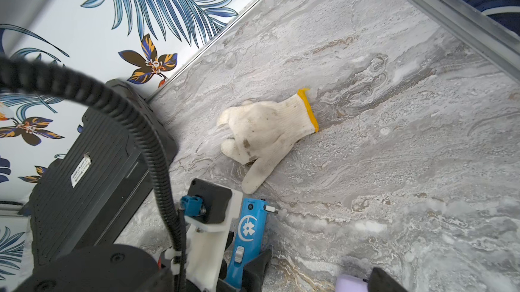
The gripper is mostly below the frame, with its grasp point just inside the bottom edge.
Straight-line range from the fingertips to the glove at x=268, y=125: 251mm.
